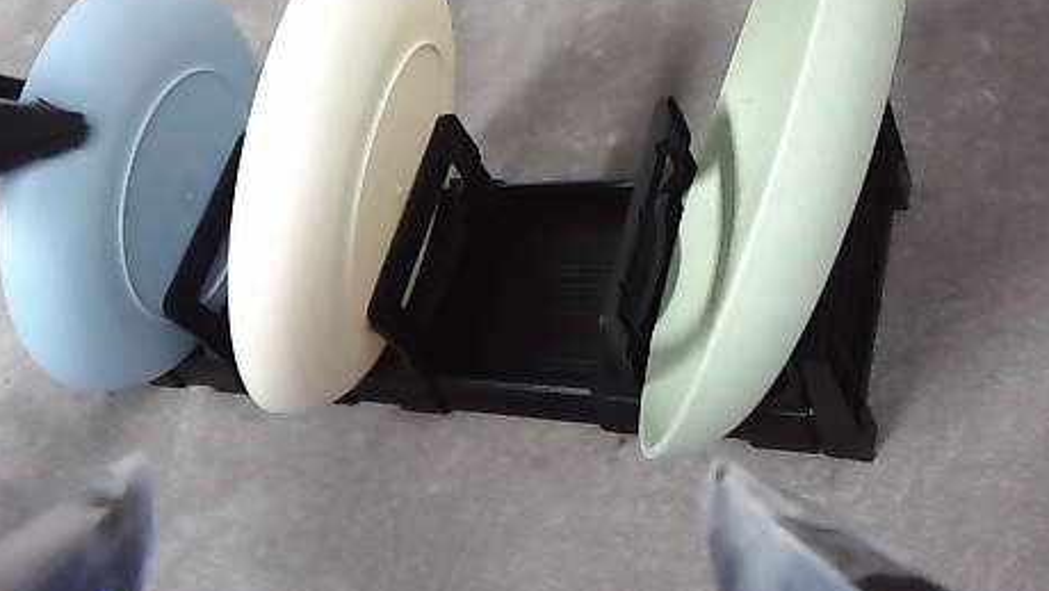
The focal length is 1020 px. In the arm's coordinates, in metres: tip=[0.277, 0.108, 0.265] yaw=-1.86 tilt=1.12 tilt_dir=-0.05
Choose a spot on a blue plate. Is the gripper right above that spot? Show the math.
Blue plate: at (144, 55)
Going straight down, the gripper lands: below the picture
Gap right in the picture ≈ -0.172 m
Gap up in the picture ≈ 0.285 m
Picture right, in the arm's axes = (cos(yaw), sin(yaw)) = (cos(-1.86), sin(-1.86)) = (-0.285, -0.958)
Picture up, in the arm's axes = (-sin(yaw), cos(yaw)) = (0.958, -0.285)
Move = gap right × picture right + gap up × picture up = -0.172 × (-0.285, -0.958) + 0.285 × (0.958, -0.285) = (0.322, 0.084) m
Goal = tip + move = (0.277, 0.108) + (0.322, 0.084) = (0.599, 0.192) m
Distance to move = √(0.322² + 0.084²) = 0.333 m
Lined up (within 0.02 m)? 0.333 ≥ 0.02, so no
